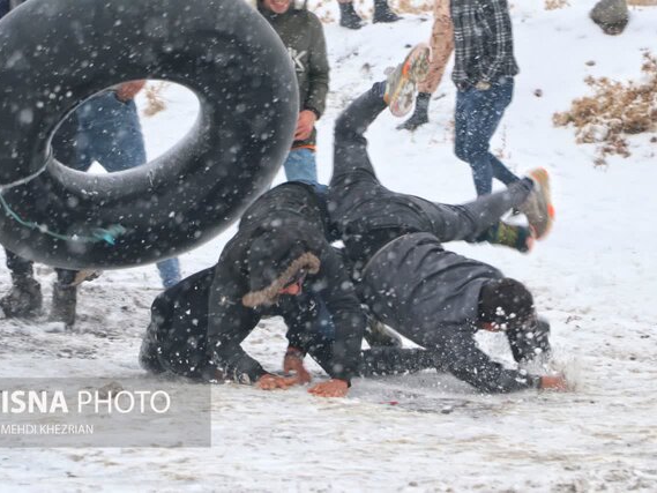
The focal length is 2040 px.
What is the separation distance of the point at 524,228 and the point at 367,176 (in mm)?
1569

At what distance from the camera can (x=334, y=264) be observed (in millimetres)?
8609

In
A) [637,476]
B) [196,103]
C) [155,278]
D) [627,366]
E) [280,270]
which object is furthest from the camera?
[196,103]

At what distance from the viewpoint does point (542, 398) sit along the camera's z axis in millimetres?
8368

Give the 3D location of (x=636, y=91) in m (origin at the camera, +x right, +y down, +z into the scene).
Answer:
(2.89, -1.45, 19.10)

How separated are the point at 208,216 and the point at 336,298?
0.82m

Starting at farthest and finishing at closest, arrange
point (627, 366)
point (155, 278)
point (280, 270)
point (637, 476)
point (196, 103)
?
point (196, 103)
point (155, 278)
point (627, 366)
point (280, 270)
point (637, 476)

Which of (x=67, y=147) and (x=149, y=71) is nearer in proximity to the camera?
(x=149, y=71)

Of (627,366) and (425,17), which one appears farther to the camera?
(425,17)

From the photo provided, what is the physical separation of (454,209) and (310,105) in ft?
4.66

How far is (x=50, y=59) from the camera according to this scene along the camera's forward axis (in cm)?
772

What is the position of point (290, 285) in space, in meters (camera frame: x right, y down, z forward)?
(-0.15, 0.16, 8.09)

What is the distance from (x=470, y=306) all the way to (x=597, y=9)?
44.6 ft

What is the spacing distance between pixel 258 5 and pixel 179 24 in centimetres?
355

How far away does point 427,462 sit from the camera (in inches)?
228

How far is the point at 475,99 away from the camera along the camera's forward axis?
43.3 feet

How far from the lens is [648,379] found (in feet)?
31.0

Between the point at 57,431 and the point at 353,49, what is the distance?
17652mm

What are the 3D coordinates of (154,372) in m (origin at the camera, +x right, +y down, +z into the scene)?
(-0.79, 0.57, 9.22)

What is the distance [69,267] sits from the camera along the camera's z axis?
8.83 m

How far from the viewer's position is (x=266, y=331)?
11632 millimetres

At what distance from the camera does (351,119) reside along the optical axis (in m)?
11.0

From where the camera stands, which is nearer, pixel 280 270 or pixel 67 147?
pixel 280 270
